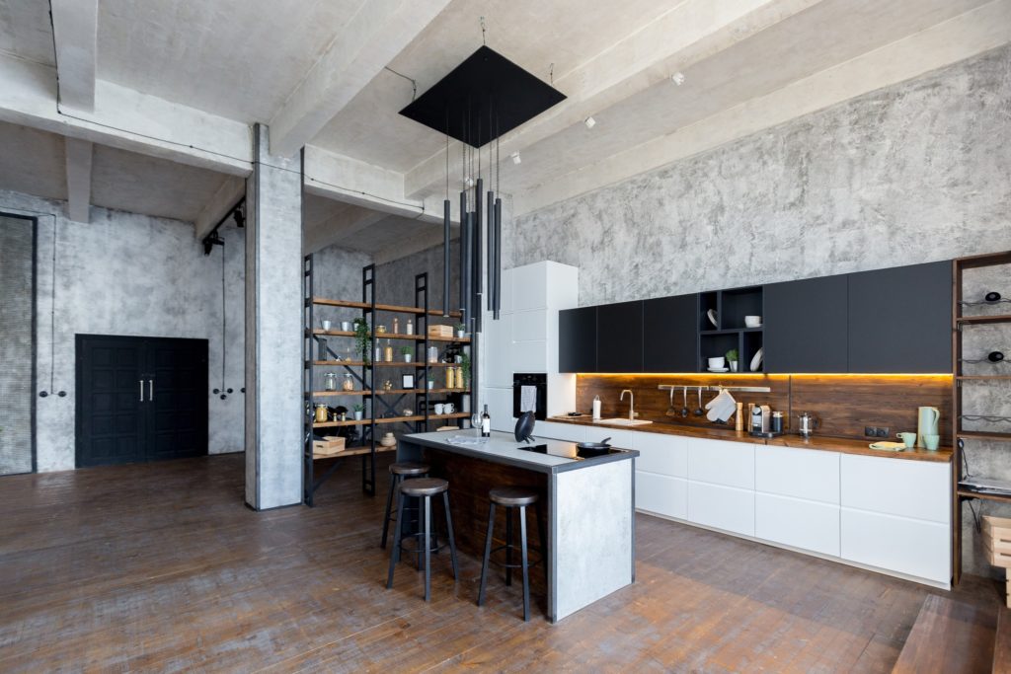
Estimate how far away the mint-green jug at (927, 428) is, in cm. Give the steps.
Edge pixels: (929, 406), (927, 450)
Physical span ≈ 32.4 cm
Span in pixels = √((929 − 927)² + (450 − 406)²) = 44 px
Focal length ≈ 500 px
Distance from the camera = focal length × physical span / span in pixels = 500 × 32.4 / 44 = 368.2 cm
